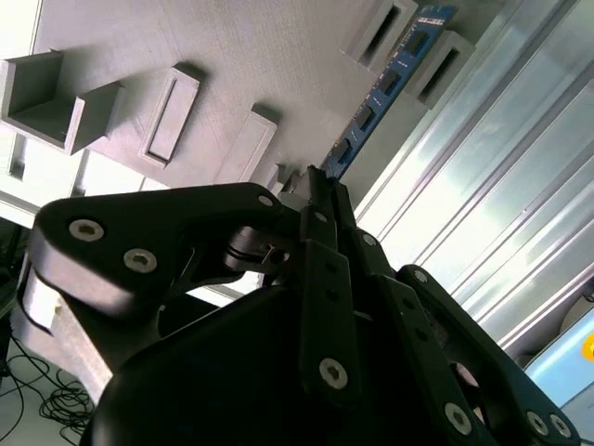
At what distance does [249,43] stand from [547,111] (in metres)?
0.181

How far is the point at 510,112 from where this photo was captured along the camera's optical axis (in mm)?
220

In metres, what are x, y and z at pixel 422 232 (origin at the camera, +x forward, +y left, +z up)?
(0.263, -0.091, -0.008)

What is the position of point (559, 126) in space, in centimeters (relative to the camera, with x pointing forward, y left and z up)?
(22.4, -16.2, 5.8)

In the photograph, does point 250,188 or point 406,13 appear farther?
point 406,13

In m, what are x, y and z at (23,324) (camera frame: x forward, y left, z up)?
(0.081, 0.061, -0.023)

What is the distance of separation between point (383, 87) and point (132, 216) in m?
0.122

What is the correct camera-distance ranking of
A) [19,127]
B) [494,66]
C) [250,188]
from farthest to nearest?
[494,66] > [19,127] > [250,188]

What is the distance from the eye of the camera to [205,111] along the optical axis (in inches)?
8.43

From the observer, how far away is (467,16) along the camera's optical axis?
190mm

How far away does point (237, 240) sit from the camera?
107 mm

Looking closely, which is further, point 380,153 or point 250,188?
point 380,153

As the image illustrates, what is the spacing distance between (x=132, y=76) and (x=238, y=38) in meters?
0.064

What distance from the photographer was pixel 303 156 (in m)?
0.228

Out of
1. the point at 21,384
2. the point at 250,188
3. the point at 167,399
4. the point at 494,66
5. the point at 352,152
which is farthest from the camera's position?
the point at 21,384

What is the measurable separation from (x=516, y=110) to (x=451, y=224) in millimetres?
83

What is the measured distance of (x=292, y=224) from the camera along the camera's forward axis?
117mm

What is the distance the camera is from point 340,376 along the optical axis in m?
0.066

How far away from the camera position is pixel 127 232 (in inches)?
3.01

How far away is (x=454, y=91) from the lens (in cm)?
21.4

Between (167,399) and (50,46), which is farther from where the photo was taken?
(50,46)

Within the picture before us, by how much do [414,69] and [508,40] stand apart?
9.3cm

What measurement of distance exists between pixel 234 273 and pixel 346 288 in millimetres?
37
